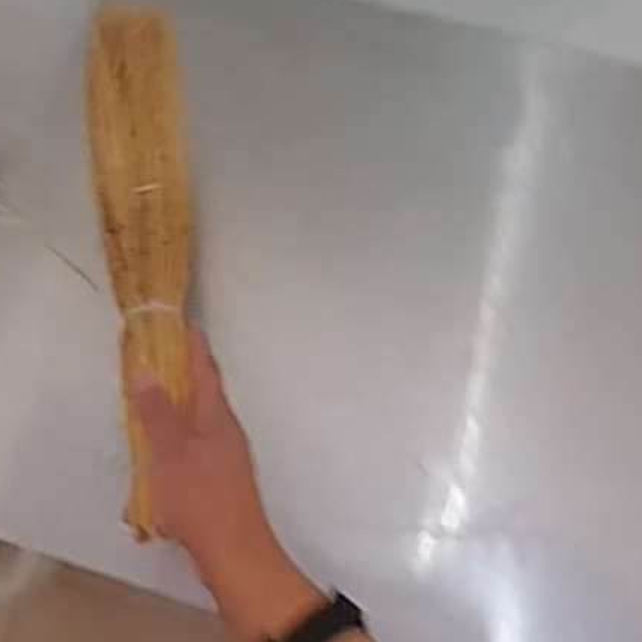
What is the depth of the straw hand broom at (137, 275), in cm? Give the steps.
Edges: (103, 12), (157, 538)
True size: about 37.7 cm
Apparent size = sqrt((157 - 103)^2 + (538 - 12)^2) = 529 px
Focal length: about 890 px
Distance = focal length * true size / apparent size = 890 * 37.7 / 529 = 63.4 cm
